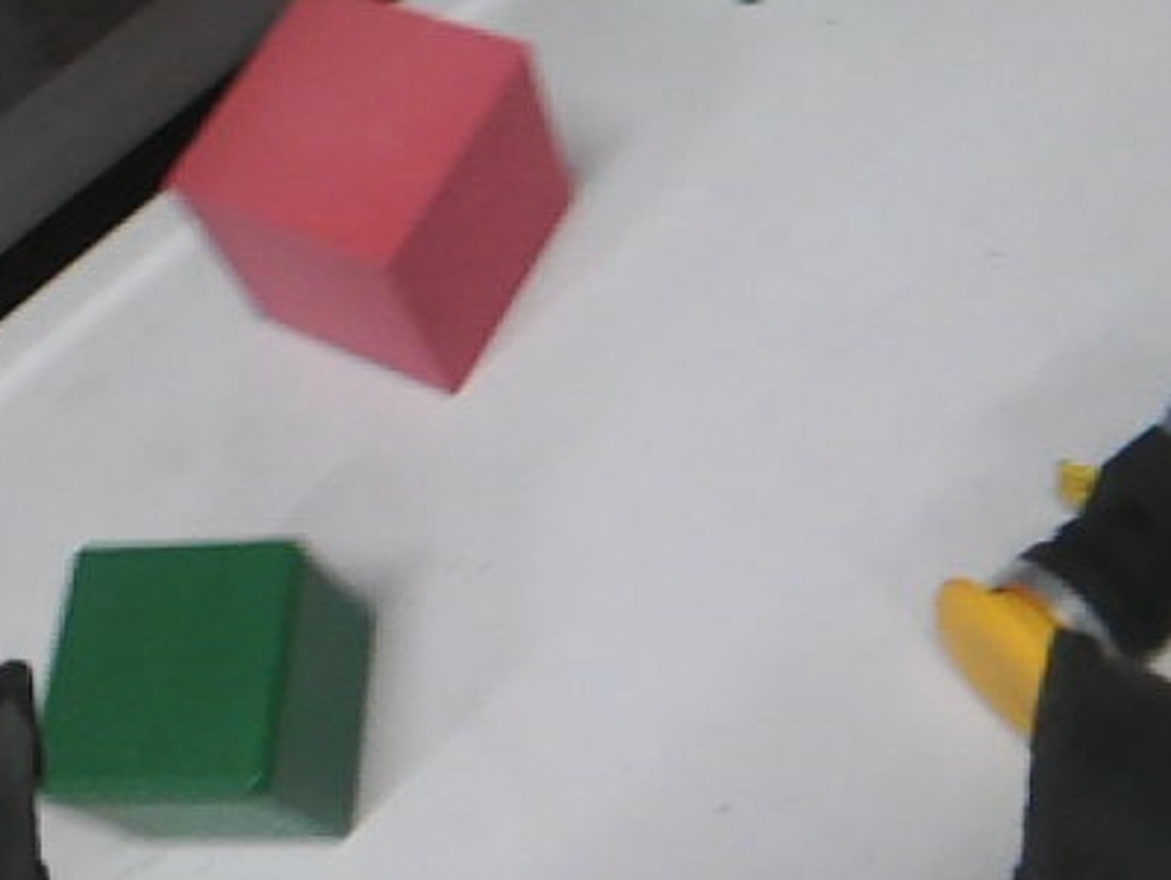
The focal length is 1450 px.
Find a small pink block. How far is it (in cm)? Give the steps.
Pixel: (375, 178)
Edges: (232, 85), (535, 261)
Apparent size = sqrt((535 - 232)^2 + (261 - 85)^2) = 350 px
True size ≈ 8.0 cm
Depth = focal length * true size / apparent size = 1450 * 8.0 / 350 = 33.1 cm
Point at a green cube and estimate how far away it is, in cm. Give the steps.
Pixel: (204, 710)
Edges: (207, 545), (207, 834)
Apparent size = 834 - 545 = 289 px
True size ≈ 5.8 cm
Depth = focal length * true size / apparent size = 1450 * 5.8 / 289 = 29.1 cm
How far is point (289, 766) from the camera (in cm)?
27.3
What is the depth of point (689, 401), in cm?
32.9
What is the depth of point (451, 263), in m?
0.315
